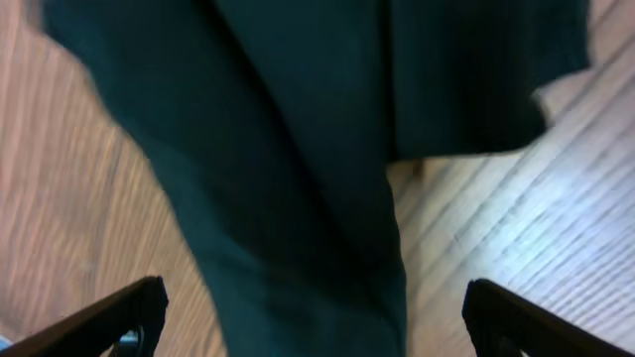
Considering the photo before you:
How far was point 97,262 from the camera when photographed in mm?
202

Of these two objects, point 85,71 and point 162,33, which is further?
point 85,71

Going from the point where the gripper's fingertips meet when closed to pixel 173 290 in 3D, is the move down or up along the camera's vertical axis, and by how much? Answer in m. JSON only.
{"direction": "down", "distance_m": 0.033}

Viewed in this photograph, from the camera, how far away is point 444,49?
0.365 ft

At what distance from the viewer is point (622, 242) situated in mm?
119

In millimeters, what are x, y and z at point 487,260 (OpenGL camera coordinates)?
(73, -35, -134)

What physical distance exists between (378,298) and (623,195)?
0.102m

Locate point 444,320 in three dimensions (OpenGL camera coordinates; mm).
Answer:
(61, -68, -150)

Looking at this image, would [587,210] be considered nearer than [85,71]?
Yes

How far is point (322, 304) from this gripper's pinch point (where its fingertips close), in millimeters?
69

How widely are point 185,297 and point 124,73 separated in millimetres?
128

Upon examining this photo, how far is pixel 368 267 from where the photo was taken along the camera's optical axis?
0.481 ft

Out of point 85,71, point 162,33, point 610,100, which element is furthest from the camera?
point 85,71

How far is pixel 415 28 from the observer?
0.111m

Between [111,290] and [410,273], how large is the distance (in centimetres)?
18.8

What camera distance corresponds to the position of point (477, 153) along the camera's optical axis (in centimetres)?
12.0

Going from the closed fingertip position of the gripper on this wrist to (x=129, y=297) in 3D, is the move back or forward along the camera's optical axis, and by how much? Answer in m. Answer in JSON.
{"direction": "back", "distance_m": 0.017}

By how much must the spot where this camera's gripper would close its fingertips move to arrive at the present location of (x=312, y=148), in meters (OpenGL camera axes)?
(-0.001, 0.047, -0.038)

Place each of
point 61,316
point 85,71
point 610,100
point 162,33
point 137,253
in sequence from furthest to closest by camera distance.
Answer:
point 61,316 → point 137,253 → point 85,71 → point 162,33 → point 610,100

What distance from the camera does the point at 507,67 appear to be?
107 millimetres

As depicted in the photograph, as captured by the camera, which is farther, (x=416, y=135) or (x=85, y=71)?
(x=85, y=71)

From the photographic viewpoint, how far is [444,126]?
0.120m

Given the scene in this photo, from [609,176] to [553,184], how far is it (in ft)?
0.056

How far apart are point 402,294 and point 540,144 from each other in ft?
0.277

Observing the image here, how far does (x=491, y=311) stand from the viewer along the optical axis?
8.1cm

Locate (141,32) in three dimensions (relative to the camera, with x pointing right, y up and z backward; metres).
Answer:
(-0.074, 0.062, -0.136)

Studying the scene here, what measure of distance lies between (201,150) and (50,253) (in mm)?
154
